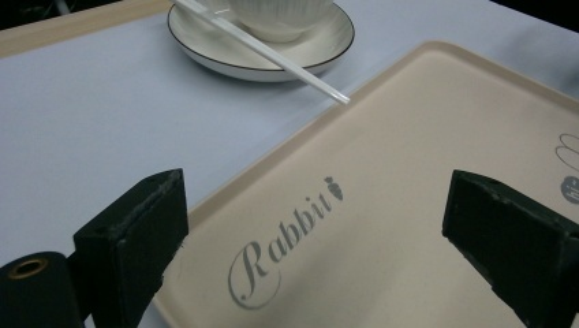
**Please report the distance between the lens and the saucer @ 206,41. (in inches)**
~11.8 inches.

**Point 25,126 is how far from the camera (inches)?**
~8.8 inches.

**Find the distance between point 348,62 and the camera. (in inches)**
~12.6 inches.

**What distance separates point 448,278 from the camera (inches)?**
~7.1 inches.

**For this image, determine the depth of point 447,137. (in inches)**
~10.2 inches.

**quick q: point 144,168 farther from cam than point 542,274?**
Yep.

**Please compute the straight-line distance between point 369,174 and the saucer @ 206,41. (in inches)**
~8.3 inches.

